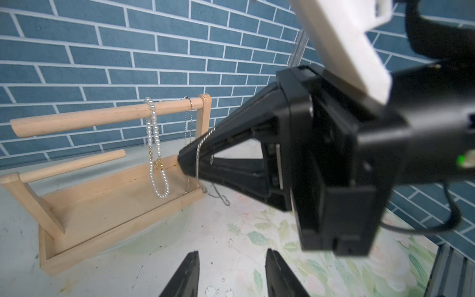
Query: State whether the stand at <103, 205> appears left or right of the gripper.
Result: Left
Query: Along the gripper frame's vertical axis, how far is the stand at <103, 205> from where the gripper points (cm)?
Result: 16.6 cm down
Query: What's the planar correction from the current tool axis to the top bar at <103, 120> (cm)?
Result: 14.4 cm to the left, 4.1 cm up
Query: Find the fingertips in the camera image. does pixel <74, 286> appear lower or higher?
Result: Lower
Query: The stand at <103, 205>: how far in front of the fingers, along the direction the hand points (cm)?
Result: 22.7 cm
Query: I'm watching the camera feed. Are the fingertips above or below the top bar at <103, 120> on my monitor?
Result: Below
